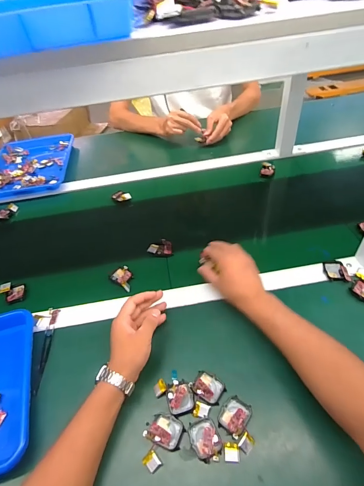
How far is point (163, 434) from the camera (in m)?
0.42
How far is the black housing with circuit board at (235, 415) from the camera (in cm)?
42.8
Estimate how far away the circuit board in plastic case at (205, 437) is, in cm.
41.4
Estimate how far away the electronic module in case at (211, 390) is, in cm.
45.6
